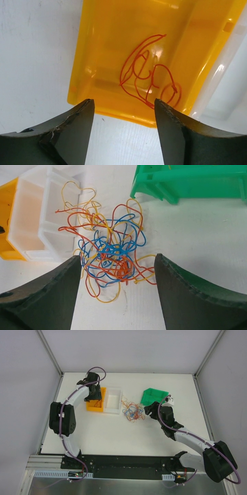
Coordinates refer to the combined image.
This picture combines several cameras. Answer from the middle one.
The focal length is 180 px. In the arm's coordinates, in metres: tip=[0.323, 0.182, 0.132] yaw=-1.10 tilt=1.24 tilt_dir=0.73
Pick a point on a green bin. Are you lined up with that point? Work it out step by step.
Green bin: pixel (211, 175)
Spot straight below the gripper: (173, 269)
Gap right in the image ~ 0.071 m
Gap up in the image ~ 0.071 m
Image right, in the arm's axes = (cos(yaw), sin(yaw)) = (cos(-1.10), sin(-1.10)) = (0.454, -0.891)
Image up, in the arm's axes = (-sin(yaw), cos(yaw)) = (0.891, 0.454)
Move = gap right * image right + gap up * image up = 0.071 * (0.454, -0.891) + 0.071 * (0.891, 0.454) = (0.095, -0.031) m
Target = tip + move = (0.323, 0.182) + (0.095, -0.031) = (0.418, 0.151) m
Length of the move = sqrt(0.095**2 + (-0.031)**2) = 0.100 m
Lined up (within 0.02 m)? 0.100 >= 0.02, so no
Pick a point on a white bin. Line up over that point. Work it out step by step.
White bin: pixel (34, 217)
Spot straight below the gripper: (173, 269)
Gap right in the image ~ -0.331 m
Gap up in the image ~ 0.145 m
Image right, in the arm's axes = (cos(yaw), sin(yaw)) = (cos(-1.10), sin(-1.10)) = (0.454, -0.891)
Image up, in the arm's axes = (-sin(yaw), cos(yaw)) = (0.891, 0.454)
Move = gap right * image right + gap up * image up = -0.331 * (0.454, -0.891) + 0.145 * (0.891, 0.454) = (-0.021, 0.361) m
Target = tip + move = (0.323, 0.182) + (-0.021, 0.361) = (0.302, 0.543) m
Length of the move = sqrt((-0.021)**2 + 0.361**2) = 0.362 m
Lined up before the move (within 0.02 m)? 0.362 >= 0.02, so no
